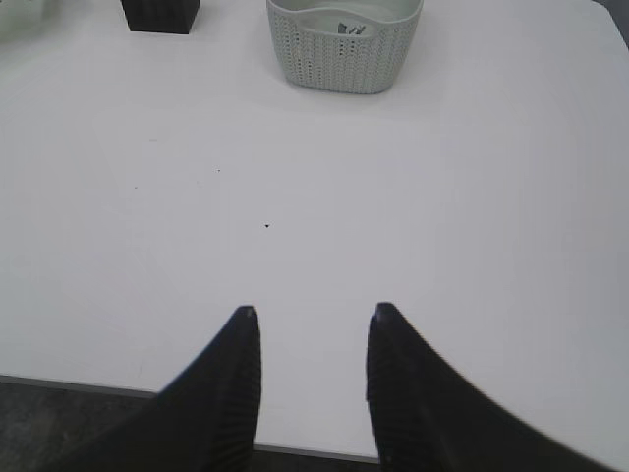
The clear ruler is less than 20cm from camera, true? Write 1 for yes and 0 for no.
I can't spot any clear ruler.

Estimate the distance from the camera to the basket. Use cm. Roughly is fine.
~47cm

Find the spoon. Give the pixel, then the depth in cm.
I'd need a view that shows the spoon, and this one doesn't.

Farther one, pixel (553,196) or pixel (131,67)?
pixel (131,67)

